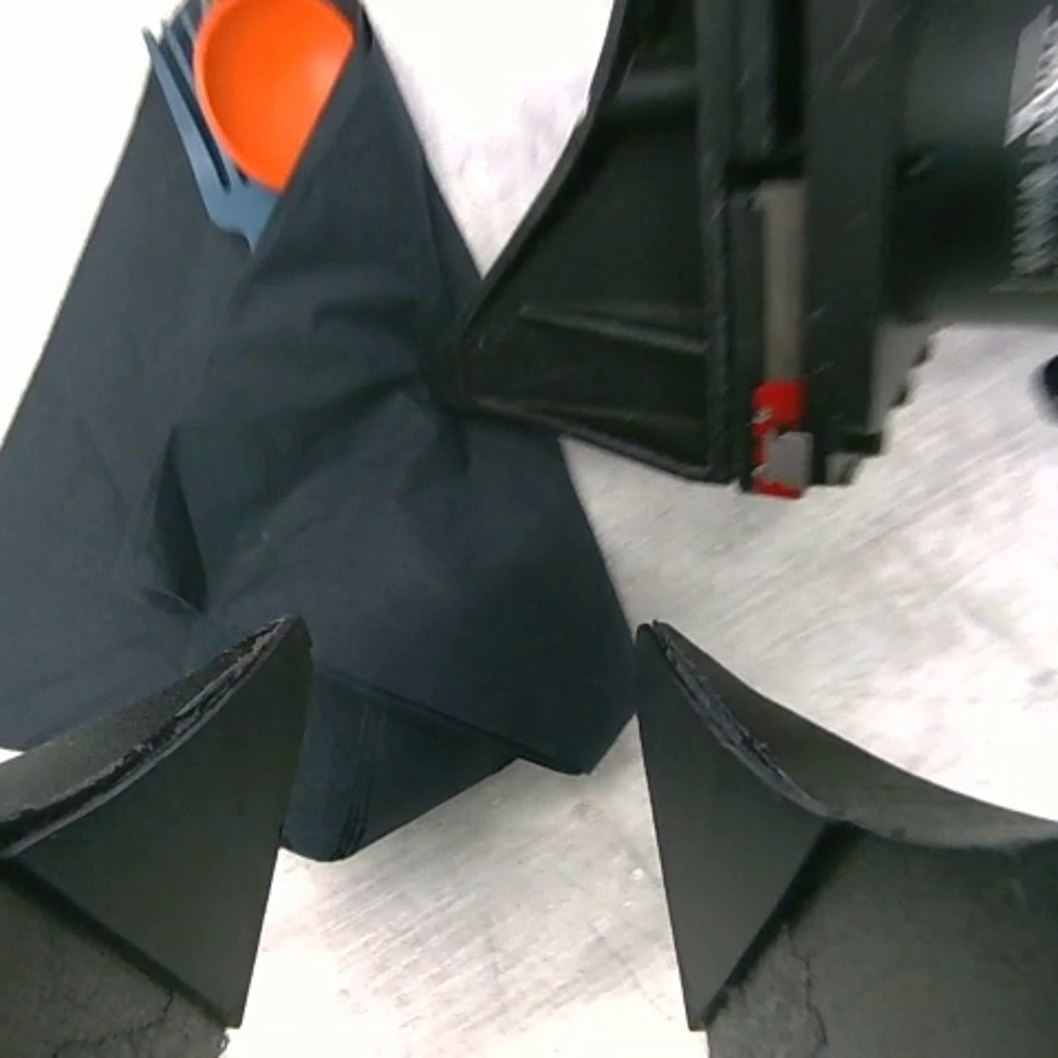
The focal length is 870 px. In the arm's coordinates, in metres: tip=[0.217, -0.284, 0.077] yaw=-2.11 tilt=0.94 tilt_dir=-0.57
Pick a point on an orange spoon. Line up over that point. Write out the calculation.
Orange spoon: pixel (272, 56)
Going straight down, the gripper lands at: (475, 625)
Gap right in the picture ~ -0.049 m
Gap up in the picture ~ 0.130 m
Picture right, in the arm's axes = (cos(yaw), sin(yaw)) = (cos(-2.11), sin(-2.11)) = (-0.513, -0.858)
Picture up, in the arm's axes = (-sin(yaw), cos(yaw)) = (0.858, -0.513)
Move = gap right * picture right + gap up * picture up = -0.049 * (-0.513, -0.858) + 0.130 * (0.858, -0.513) = (0.137, -0.025) m
New position = tip + move = (0.217, -0.284) + (0.137, -0.025) = (0.354, -0.309) m
Distance to move = sqrt(0.137**2 + (-0.025)**2) = 0.139 m
Already lined up (within 0.02 m)? 0.139 >= 0.02, so no
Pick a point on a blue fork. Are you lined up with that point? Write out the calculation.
Blue fork: pixel (236, 203)
Going straight down, the gripper lands at: (475, 625)
Gap right in the picture ~ -0.059 m
Gap up in the picture ~ 0.100 m
Picture right, in the arm's axes = (cos(yaw), sin(yaw)) = (cos(-2.11), sin(-2.11)) = (-0.513, -0.858)
Picture up, in the arm's axes = (-sin(yaw), cos(yaw)) = (0.858, -0.513)
Move = gap right * picture right + gap up * picture up = -0.059 * (-0.513, -0.858) + 0.100 * (0.858, -0.513) = (0.116, -0.001) m
New position = tip + move = (0.217, -0.284) + (0.116, -0.001) = (0.333, -0.285) m
Distance to move = sqrt(0.116**2 + (-0.001)**2) = 0.116 m
Lined up (within 0.02 m)? 0.116 >= 0.02, so no
